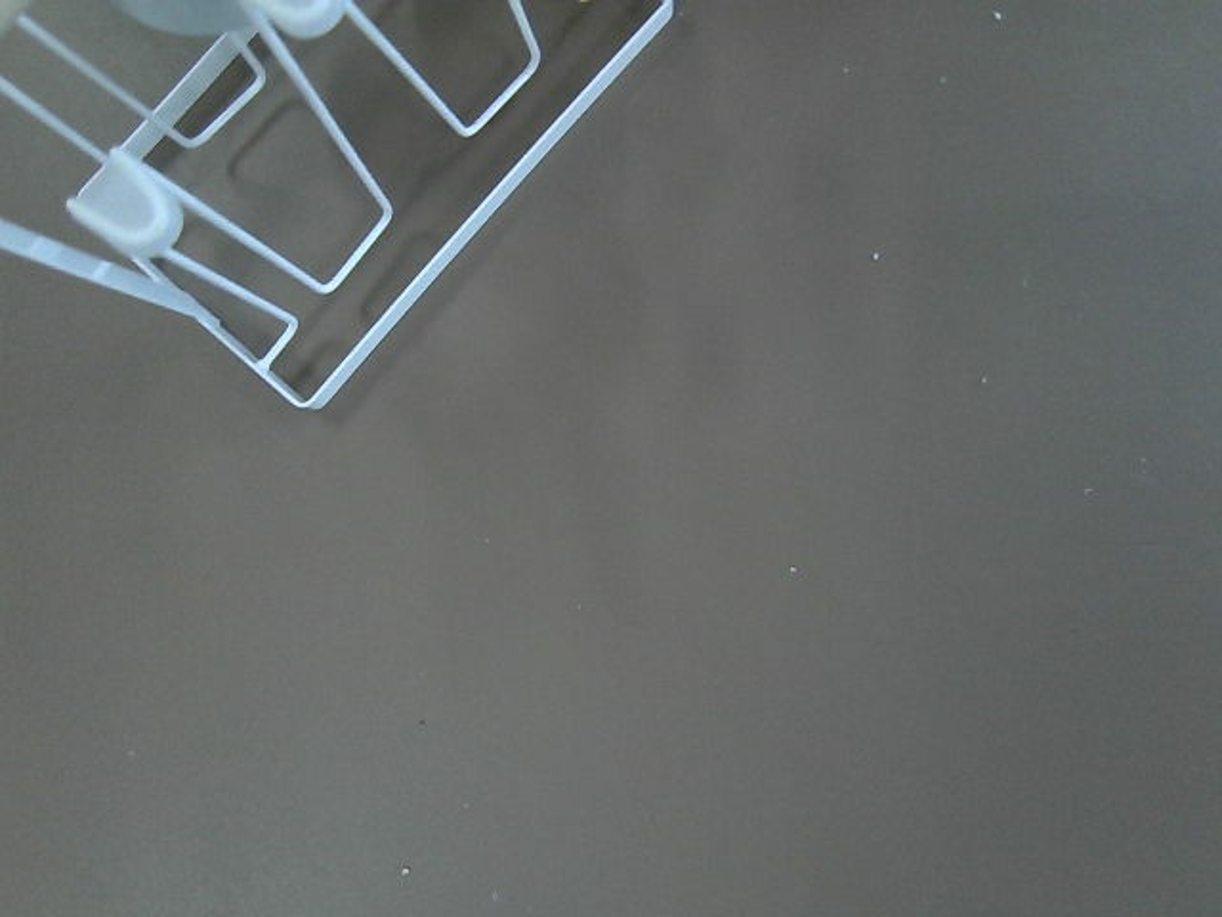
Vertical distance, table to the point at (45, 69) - 0.0 cm
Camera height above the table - 35.5 cm
